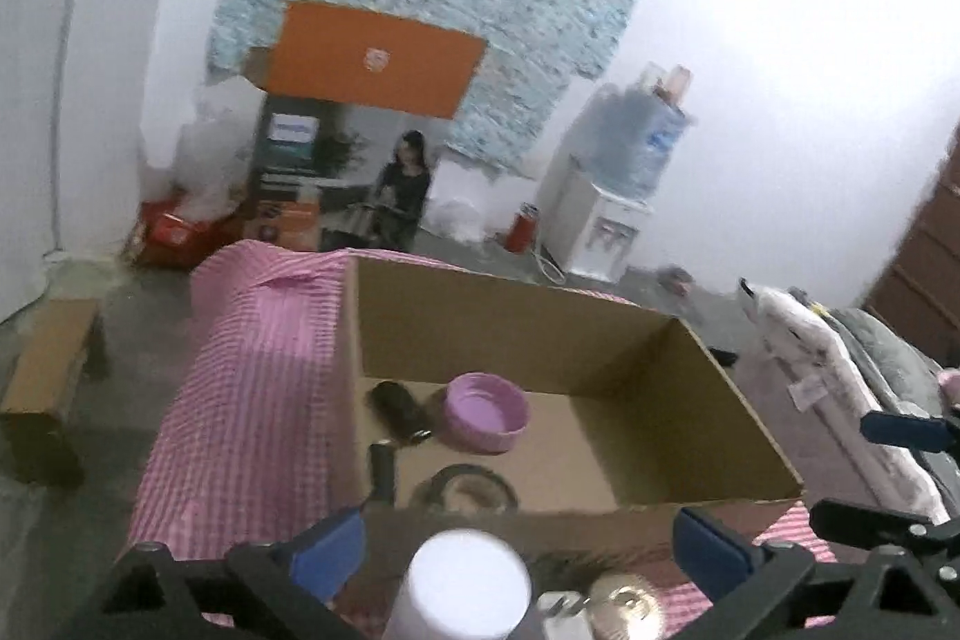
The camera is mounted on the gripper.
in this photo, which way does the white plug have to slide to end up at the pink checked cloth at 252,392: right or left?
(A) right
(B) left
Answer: B
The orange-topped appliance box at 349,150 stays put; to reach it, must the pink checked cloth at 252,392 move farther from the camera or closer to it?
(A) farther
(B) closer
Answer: A
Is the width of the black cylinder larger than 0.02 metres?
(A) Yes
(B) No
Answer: A
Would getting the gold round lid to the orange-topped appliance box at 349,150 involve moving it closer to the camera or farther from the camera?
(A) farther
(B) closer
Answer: A
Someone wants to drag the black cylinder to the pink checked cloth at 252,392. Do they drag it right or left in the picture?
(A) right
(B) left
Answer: B
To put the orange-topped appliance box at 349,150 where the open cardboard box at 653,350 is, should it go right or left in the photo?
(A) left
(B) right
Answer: B
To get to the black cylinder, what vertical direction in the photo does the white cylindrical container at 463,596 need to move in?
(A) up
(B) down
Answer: A
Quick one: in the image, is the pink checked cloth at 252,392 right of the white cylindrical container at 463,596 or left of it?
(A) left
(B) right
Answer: A
